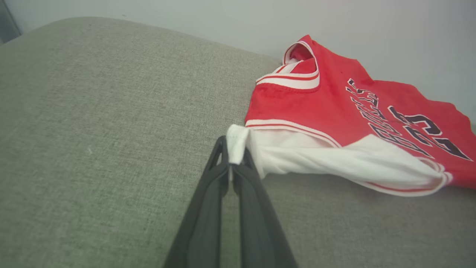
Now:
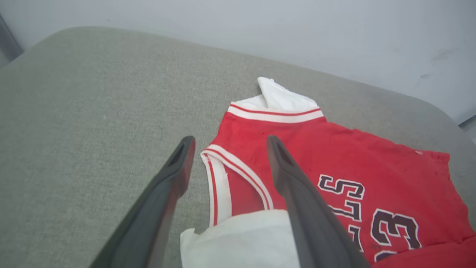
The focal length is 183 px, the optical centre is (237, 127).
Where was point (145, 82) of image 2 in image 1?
[162, 92]
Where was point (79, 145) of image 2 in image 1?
[36, 206]
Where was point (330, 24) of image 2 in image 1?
[391, 31]
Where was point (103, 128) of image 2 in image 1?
[84, 172]
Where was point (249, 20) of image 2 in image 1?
[292, 21]
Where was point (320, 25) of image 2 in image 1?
[378, 32]
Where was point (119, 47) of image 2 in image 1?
[130, 41]
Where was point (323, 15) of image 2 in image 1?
[384, 19]
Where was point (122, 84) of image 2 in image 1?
[126, 93]
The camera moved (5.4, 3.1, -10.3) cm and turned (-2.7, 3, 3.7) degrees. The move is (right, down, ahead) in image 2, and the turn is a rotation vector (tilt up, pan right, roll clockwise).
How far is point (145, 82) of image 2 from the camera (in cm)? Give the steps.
In image 1: (162, 92)
Lens distortion: small
Without the rotation = (162, 92) rotated by (2.7, -3, -3.7) degrees = (147, 87)
Disparity in y = 87 - 82 = 5 px, too small to triangulate
Depth ~ 29.0 cm
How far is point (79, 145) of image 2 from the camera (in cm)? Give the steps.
In image 1: (36, 206)
Lens distortion: too large to triangulate
Depth ~ 20.5 cm
